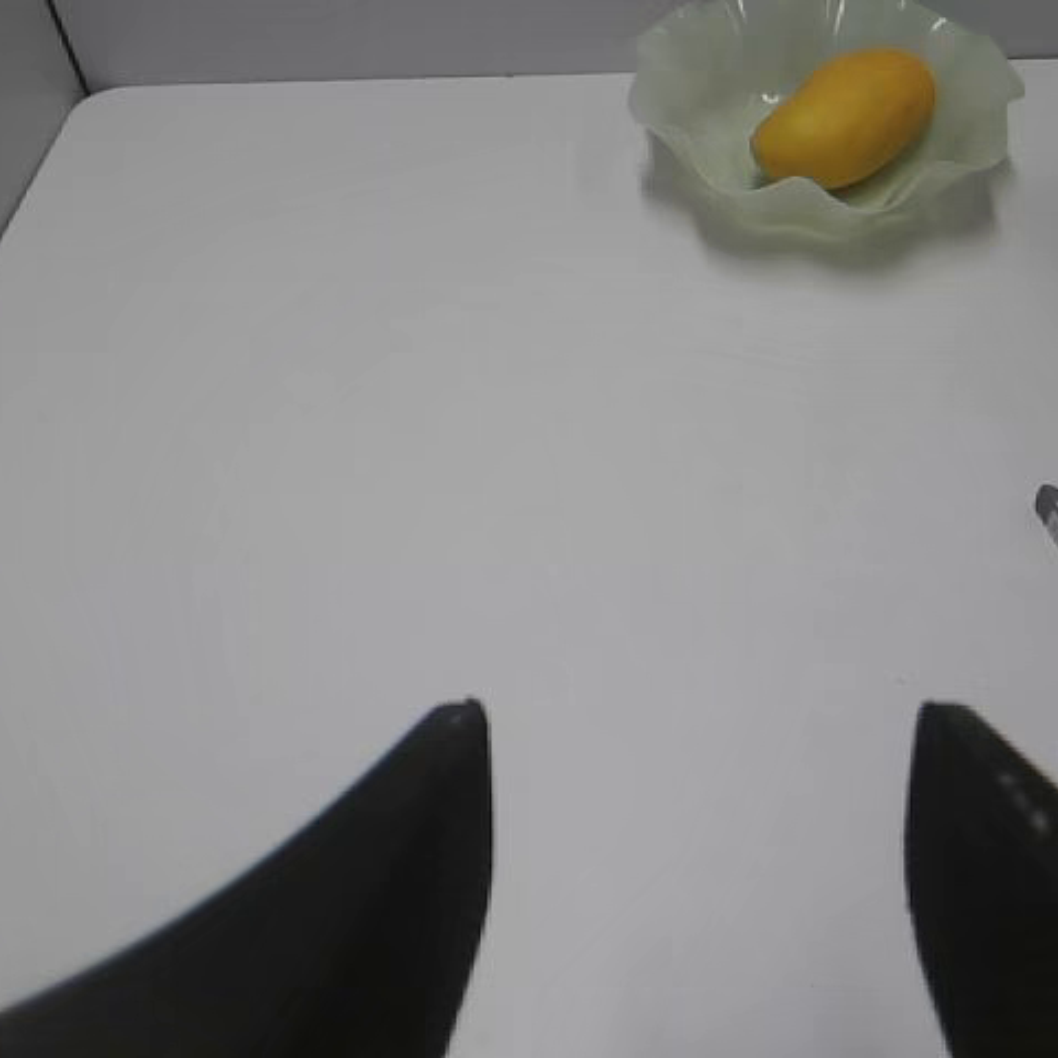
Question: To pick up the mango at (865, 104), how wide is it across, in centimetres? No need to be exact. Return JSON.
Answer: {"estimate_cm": 6}

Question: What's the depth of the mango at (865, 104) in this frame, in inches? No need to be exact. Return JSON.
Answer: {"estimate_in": 22}

